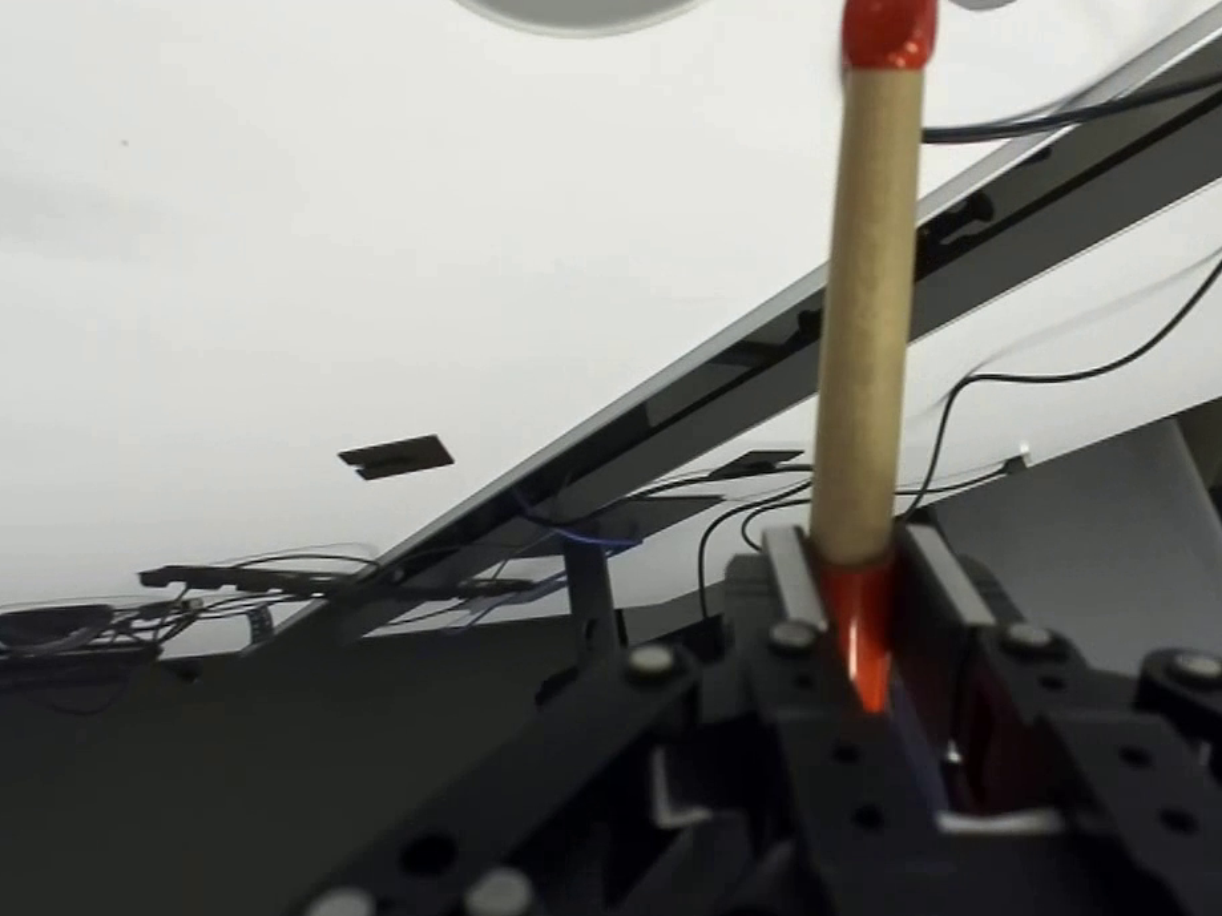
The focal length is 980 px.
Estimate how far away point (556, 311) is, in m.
0.583
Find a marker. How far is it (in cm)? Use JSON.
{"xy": [866, 334], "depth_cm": 16.0}
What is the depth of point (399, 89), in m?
0.369
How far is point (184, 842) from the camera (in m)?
1.370
